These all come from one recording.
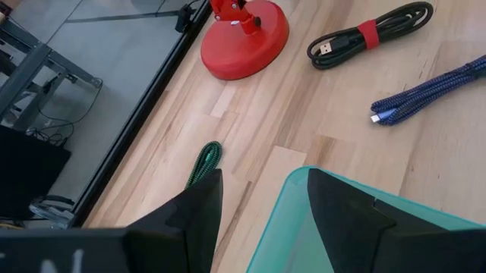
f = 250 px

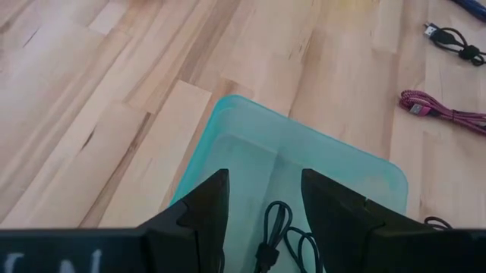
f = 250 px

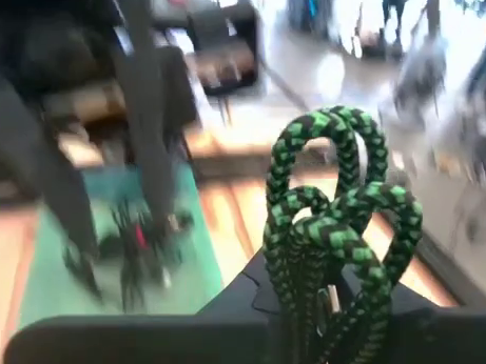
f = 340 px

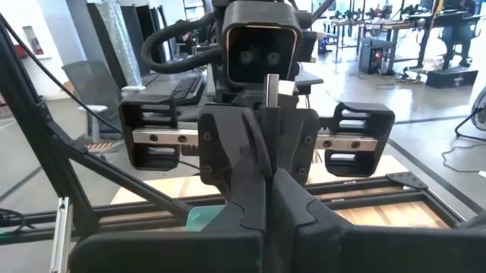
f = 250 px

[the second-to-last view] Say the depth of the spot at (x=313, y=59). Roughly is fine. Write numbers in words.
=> three hundred ninety-nine centimetres
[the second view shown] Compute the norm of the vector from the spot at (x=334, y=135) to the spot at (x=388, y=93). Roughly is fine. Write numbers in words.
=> twelve centimetres
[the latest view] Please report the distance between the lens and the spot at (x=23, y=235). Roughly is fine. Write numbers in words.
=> fifty-three centimetres
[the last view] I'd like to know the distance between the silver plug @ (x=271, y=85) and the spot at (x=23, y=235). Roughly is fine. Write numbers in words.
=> sixty-eight centimetres
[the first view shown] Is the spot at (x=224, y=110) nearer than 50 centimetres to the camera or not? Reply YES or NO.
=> YES
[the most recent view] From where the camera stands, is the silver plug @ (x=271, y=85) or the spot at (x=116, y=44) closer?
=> the silver plug @ (x=271, y=85)
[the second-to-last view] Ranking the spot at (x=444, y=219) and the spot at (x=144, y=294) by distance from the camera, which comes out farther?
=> the spot at (x=444, y=219)
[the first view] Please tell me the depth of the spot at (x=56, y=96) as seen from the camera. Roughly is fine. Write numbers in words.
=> two hundred seventy-five centimetres
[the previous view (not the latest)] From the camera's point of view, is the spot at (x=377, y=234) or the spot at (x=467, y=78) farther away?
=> the spot at (x=467, y=78)
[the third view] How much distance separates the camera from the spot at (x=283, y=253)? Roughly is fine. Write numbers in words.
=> six centimetres
